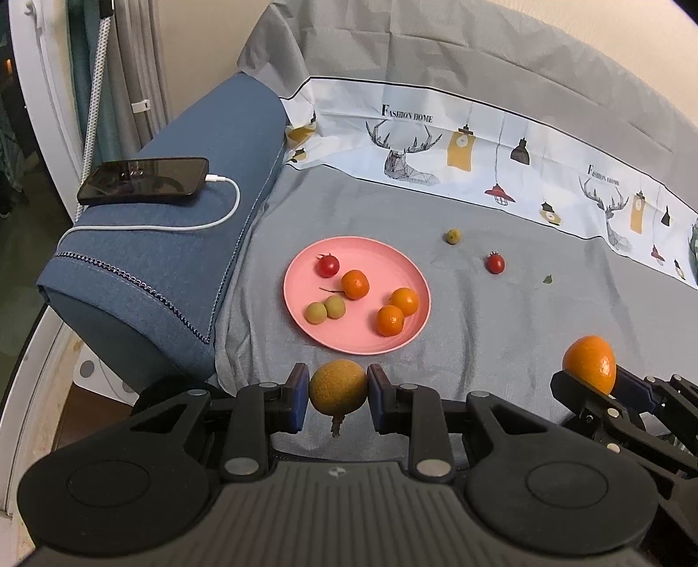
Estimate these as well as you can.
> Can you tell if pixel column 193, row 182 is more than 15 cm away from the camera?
Yes
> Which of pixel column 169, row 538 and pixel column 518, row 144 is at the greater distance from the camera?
pixel column 518, row 144
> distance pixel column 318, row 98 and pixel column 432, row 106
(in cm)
26.6
